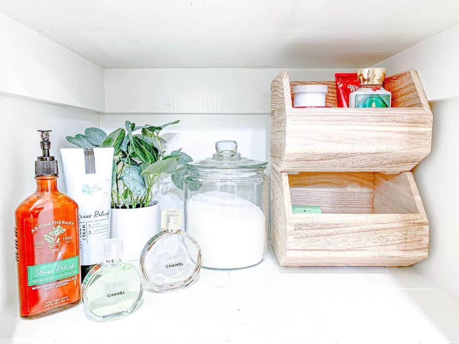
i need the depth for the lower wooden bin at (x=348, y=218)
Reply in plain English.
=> From the viewpoint of this photo, the lower wooden bin at (x=348, y=218) is 72.8 centimetres away.
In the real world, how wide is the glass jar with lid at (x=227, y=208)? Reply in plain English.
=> To fit around the glass jar with lid at (x=227, y=208), the fingers should spread 12.4 centimetres.
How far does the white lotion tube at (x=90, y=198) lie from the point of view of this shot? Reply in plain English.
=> The range from the camera to the white lotion tube at (x=90, y=198) is 69.6 centimetres.
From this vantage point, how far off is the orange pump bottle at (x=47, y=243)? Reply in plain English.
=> The range from the camera to the orange pump bottle at (x=47, y=243) is 61.6 centimetres.
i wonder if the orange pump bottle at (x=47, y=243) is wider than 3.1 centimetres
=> Yes.
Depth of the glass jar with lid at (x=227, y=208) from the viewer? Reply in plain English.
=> Seen from the camera, the glass jar with lid at (x=227, y=208) lies at a depth of 76.9 centimetres.
